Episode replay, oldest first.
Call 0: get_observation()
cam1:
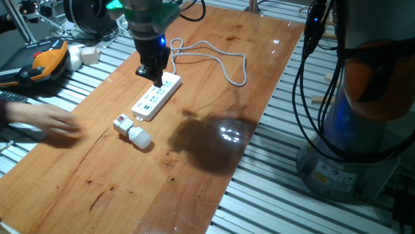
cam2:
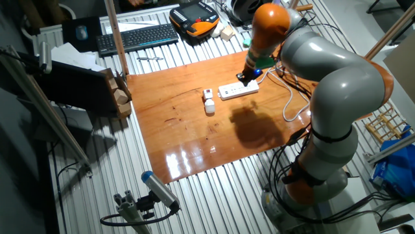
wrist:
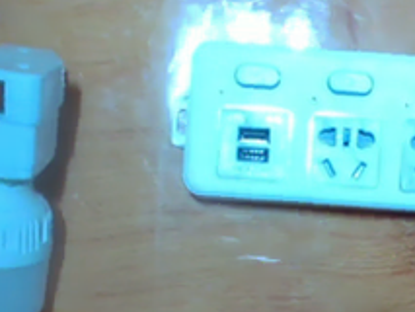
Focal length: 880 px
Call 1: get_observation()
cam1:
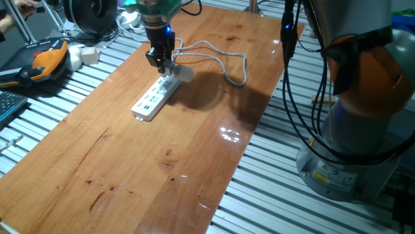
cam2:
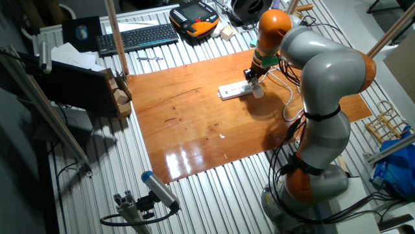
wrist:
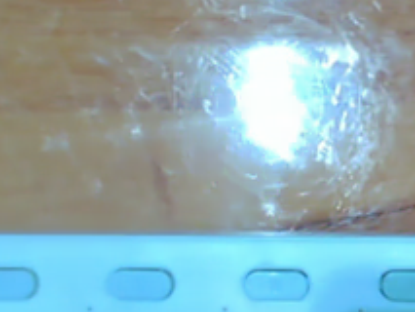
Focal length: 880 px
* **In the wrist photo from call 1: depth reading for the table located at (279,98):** 30 centimetres
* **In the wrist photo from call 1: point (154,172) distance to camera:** 31 centimetres
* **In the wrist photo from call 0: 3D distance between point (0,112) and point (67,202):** 9 centimetres
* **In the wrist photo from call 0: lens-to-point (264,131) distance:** 39 centimetres
